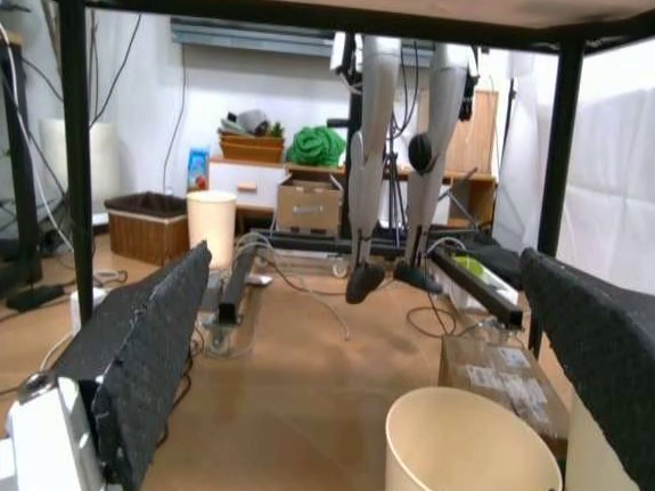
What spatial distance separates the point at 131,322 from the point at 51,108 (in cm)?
292.9

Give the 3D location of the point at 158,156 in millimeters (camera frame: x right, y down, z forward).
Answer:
(-1128, -447, 2463)

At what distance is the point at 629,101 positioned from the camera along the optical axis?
141.5 centimetres

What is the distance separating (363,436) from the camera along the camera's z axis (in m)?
0.906

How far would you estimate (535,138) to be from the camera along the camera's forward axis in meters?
1.964

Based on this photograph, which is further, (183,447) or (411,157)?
(411,157)

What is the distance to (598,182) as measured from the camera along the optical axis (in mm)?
1532

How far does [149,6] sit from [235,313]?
2.115ft

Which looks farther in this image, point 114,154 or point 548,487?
point 114,154

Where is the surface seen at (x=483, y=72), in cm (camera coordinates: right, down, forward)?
(95.3, -79.3, 225.3)

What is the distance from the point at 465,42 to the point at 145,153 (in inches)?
87.01

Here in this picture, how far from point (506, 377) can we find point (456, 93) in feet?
2.102

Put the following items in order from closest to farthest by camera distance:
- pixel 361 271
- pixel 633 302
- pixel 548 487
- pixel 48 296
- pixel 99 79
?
1. pixel 633 302
2. pixel 548 487
3. pixel 361 271
4. pixel 48 296
5. pixel 99 79

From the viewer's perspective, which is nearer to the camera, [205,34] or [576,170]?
[576,170]

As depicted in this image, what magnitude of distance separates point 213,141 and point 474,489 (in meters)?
2.285

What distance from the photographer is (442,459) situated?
0.603 metres

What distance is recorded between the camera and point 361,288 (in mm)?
1142

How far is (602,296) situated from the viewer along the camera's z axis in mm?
91

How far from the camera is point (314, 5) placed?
31.49 inches

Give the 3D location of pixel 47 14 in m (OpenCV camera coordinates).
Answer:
(-1.533, -0.947, 2.003)

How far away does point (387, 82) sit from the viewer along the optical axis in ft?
3.218

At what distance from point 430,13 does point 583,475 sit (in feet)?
2.199

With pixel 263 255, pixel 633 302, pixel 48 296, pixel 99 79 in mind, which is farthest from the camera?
pixel 99 79
